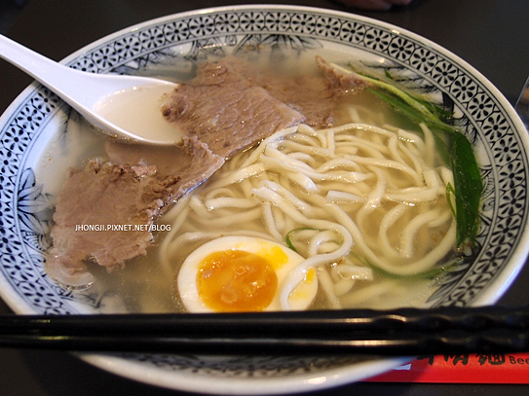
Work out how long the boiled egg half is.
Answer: Maybe 5.2 centimetres.
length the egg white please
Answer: About 5.2 centimetres, I think.
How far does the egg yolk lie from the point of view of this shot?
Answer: Maybe 19.8 centimetres.
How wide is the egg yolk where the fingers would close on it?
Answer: The egg yolk: about 3.0 centimetres.
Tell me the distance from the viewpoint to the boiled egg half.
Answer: About 19.9 centimetres from the camera.
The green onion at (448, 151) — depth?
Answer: The camera is 24.3 centimetres from the green onion at (448, 151).
